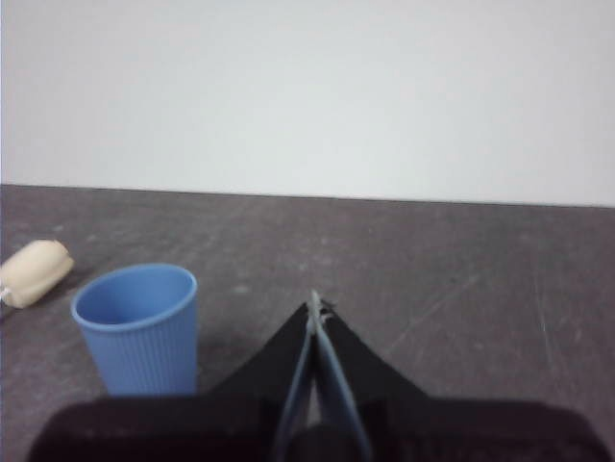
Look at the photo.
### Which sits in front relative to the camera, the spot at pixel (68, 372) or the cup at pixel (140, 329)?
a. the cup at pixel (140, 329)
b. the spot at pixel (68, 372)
a.

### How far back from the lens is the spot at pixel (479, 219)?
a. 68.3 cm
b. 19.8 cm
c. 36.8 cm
a.

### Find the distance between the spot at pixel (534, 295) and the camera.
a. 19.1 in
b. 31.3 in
a.

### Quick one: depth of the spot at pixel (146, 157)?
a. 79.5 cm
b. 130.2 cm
a.

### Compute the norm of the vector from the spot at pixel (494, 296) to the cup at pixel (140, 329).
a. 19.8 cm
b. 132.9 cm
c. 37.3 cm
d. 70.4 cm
c.

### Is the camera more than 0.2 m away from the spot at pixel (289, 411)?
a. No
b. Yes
a.

